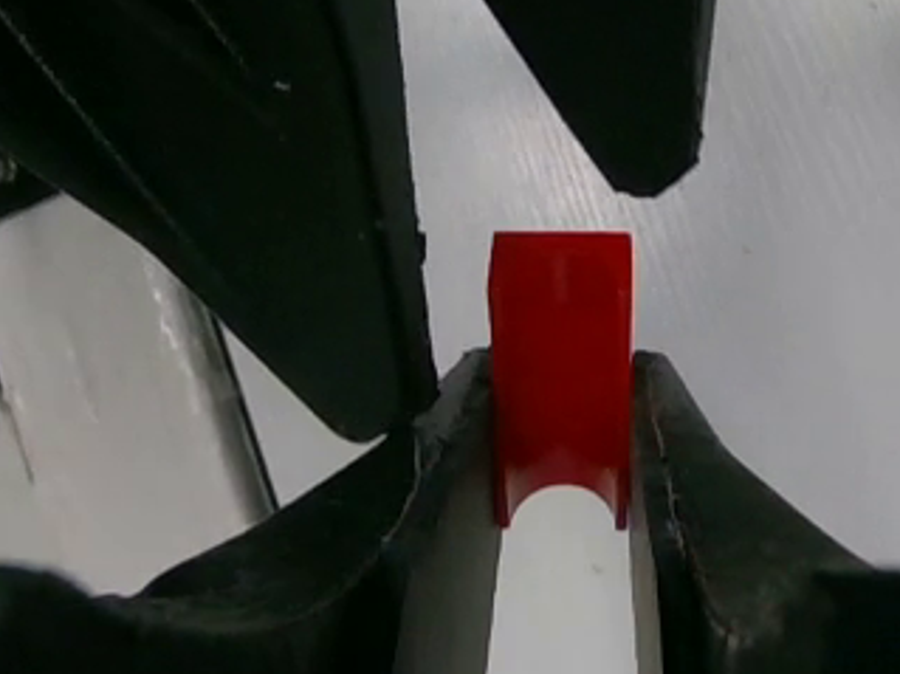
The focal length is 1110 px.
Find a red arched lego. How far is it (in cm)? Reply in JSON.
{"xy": [562, 286], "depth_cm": 12.4}
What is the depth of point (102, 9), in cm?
9.4
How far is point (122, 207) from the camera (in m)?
0.103
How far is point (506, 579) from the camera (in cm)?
8.8
